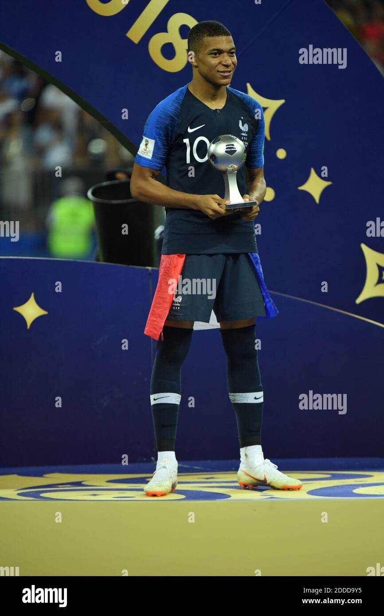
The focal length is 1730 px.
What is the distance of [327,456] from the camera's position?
7.98 meters

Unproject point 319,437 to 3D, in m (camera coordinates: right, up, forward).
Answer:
(0.59, -0.60, 7.98)

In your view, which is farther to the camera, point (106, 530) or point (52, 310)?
point (52, 310)

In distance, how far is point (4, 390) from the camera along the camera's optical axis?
7.71 metres

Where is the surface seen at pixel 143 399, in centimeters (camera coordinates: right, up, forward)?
(-22, -42, 787)

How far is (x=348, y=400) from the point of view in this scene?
314 inches

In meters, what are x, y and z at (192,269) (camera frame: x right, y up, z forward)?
(0.00, 0.14, 6.14)

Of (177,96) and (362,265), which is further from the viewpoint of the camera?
(362,265)

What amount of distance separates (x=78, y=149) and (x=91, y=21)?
5.06 meters

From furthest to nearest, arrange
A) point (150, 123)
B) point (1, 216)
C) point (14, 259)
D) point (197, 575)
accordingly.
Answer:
point (1, 216) > point (14, 259) > point (150, 123) > point (197, 575)

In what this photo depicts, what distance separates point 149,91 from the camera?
7.77m

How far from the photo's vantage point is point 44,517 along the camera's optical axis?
5.37 metres

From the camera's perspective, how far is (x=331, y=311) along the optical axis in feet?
26.0

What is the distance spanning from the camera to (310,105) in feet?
26.0

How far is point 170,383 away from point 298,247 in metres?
1.97

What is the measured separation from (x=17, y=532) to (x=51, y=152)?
802 centimetres

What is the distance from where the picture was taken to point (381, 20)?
17953mm

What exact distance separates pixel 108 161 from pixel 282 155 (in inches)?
140

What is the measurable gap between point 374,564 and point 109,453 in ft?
9.14

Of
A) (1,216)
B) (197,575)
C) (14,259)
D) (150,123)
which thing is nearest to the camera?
(197,575)

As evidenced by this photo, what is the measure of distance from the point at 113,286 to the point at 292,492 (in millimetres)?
2148

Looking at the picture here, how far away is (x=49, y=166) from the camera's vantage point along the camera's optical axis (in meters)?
11.5

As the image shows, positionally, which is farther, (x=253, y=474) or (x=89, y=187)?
(x=89, y=187)
